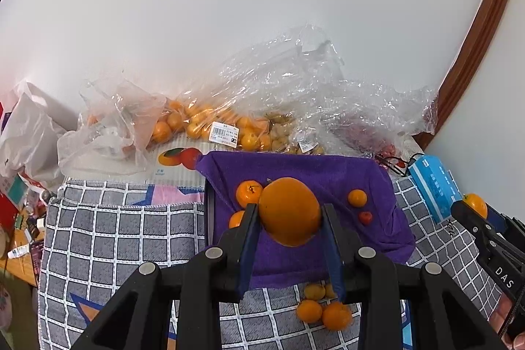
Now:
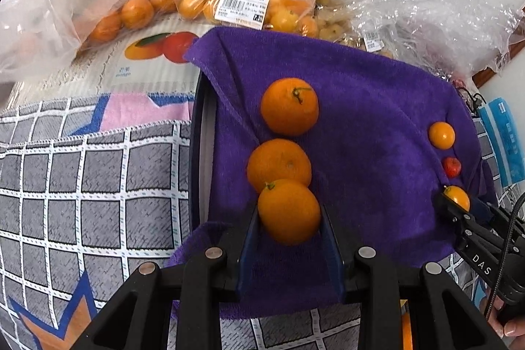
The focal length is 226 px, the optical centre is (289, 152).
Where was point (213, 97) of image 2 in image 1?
[212, 190]
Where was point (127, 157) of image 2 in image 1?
[169, 218]
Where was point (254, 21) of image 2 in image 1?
[232, 142]
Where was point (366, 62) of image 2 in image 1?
[300, 161]
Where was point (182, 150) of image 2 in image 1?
[199, 216]
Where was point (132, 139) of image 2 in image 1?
[171, 210]
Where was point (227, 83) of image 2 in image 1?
[219, 184]
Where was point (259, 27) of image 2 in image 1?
[235, 146]
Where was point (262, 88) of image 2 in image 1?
[236, 185]
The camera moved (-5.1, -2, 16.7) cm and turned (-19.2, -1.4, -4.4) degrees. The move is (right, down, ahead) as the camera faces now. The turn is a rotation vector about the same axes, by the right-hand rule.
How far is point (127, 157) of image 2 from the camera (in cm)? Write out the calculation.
Same point in image 1: (169, 218)
Lens distortion: too large to triangulate
Estimated depth ~ 13.2 cm
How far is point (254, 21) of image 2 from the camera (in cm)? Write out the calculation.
Same point in image 1: (232, 142)
Lens distortion: too large to triangulate
Estimated depth ~ 20.3 cm
